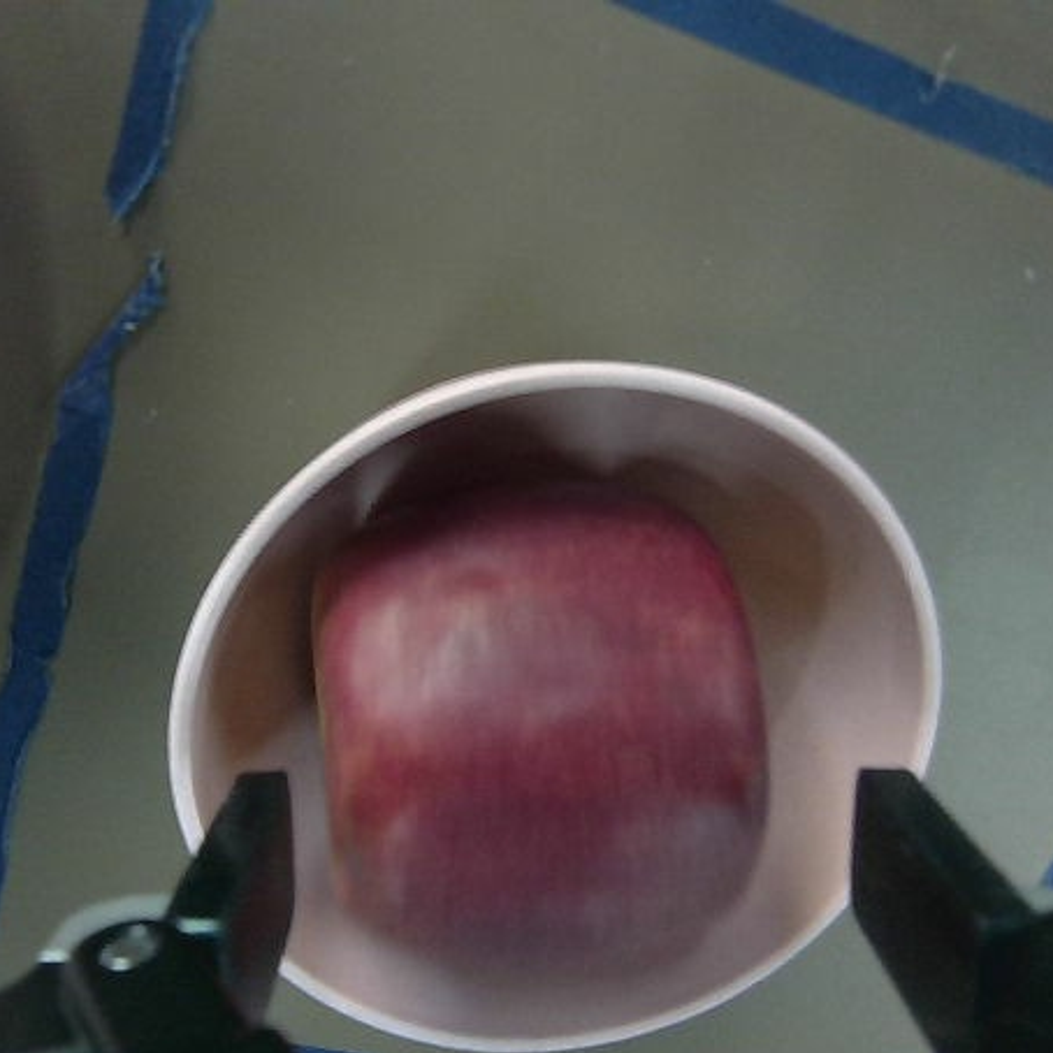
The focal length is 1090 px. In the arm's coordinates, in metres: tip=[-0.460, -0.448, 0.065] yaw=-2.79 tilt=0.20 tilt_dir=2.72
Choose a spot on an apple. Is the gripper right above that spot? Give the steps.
Apple: at (536, 685)
Going straight down, the gripper lands at: (570, 816)
Gap right in the picture ≈ -0.004 m
Gap up in the picture ≈ 0.021 m
Picture right, in the arm's axes = (cos(yaw), sin(yaw)) = (cos(-2.79), sin(-2.79)) = (-0.939, -0.344)
Picture up, in the arm's axes = (-sin(yaw), cos(yaw)) = (0.344, -0.939)
Move = gap right × picture right + gap up × picture up = -0.004 × (-0.939, -0.344) + 0.021 × (0.344, -0.939) = (0.011, -0.018) m
Target = tip + move = (-0.460, -0.448) + (0.011, -0.018) = (-0.449, -0.466) m
Length of the move = √(0.011² + (-0.018)²) = 0.021 m
Lined up (within 0.02 m)? 0.021 ≥ 0.02, so no
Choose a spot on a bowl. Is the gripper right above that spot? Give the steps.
Bowl: at (826, 567)
Going straight down, the gripper lands at: (570, 816)
Gap right in the picture ≈ 0.049 m
Gap up in the picture ≈ 0.026 m
Picture right, in the arm's axes = (cos(yaw), sin(yaw)) = (cos(-2.79), sin(-2.79)) = (-0.939, -0.344)
Picture up, in the arm's axes = (-sin(yaw), cos(yaw)) = (0.344, -0.939)
Move = gap right × picture right + gap up × picture up = 0.049 × (-0.939, -0.344) + 0.026 × (0.344, -0.939) = (-0.037, -0.041) m
Target = tip + move = (-0.460, -0.448) + (-0.037, -0.041) = (-0.497, -0.489) m
Length of the move = √((-0.037)² + (-0.041)²) = 0.055 m
Lined up (within 0.02 m)? 0.055 ≥ 0.02, so no
